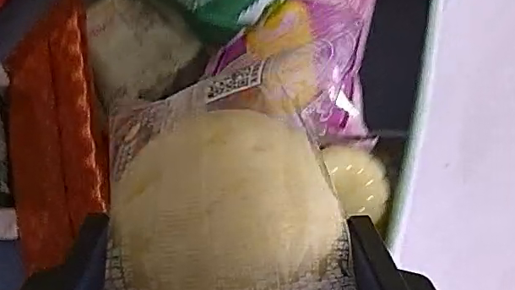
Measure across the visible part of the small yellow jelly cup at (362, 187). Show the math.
Actual size ≈ 2.5 cm
Endpoints: (344, 144), (377, 221)
Size in pixels = √((377 - 344)² + (221 - 144)²) = 84 px
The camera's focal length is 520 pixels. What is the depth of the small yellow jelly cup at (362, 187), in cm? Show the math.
Depth = focal length · actual size / size in pixels = 520 · 2.5 / 84 = 15.5 cm
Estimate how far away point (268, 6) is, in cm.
16.5
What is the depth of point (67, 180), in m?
0.171
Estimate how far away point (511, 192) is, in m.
0.161
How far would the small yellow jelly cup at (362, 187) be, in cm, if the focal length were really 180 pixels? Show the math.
Depth = focal length · actual size / size in pixels = 180 · 2.5 / 84 = 5.4 cm
